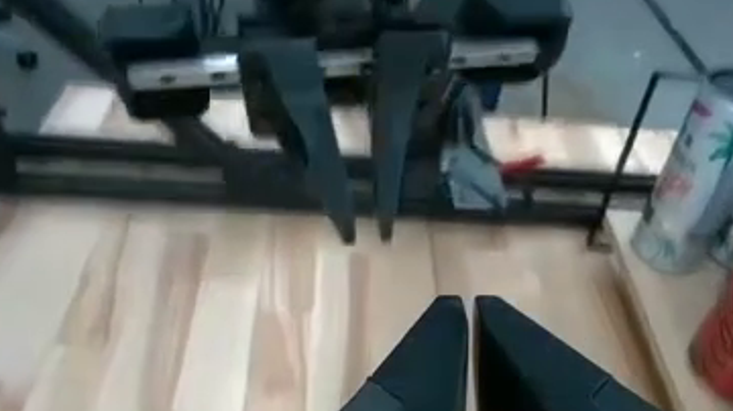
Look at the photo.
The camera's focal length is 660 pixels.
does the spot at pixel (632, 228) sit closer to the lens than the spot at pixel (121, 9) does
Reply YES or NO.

NO

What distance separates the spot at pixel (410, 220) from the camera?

Roughly 60.9 cm.

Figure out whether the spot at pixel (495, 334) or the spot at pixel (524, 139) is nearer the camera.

The spot at pixel (495, 334) sits closer.

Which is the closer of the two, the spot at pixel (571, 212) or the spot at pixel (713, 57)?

The spot at pixel (571, 212) is in front.

